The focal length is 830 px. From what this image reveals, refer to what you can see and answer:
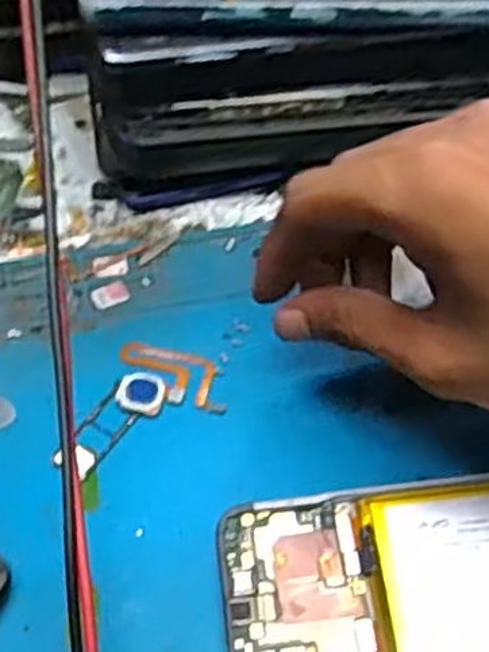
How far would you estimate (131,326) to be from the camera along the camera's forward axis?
31.5 cm

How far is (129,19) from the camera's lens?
0.30 m

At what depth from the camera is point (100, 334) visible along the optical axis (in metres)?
0.31

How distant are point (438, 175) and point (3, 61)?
0.25 m

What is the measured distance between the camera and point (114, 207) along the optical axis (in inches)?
13.95

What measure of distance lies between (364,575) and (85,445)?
0.344 feet

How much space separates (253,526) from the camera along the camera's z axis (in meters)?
0.26

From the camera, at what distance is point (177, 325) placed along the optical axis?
0.32m

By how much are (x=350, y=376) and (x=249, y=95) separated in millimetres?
107

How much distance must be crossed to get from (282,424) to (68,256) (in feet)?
0.37

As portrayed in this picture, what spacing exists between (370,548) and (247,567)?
1.53 inches

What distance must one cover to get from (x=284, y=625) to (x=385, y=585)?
0.03 meters

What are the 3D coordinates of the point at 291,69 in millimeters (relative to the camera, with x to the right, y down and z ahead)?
(16, -85, 312)

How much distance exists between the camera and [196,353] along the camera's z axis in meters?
0.31

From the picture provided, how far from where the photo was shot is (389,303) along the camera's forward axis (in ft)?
0.80

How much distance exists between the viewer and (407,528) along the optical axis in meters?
0.25

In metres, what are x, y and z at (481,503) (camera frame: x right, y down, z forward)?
(0.076, 0.057, 0.257)

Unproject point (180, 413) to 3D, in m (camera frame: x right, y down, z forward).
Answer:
(-0.023, 0.032, 0.290)
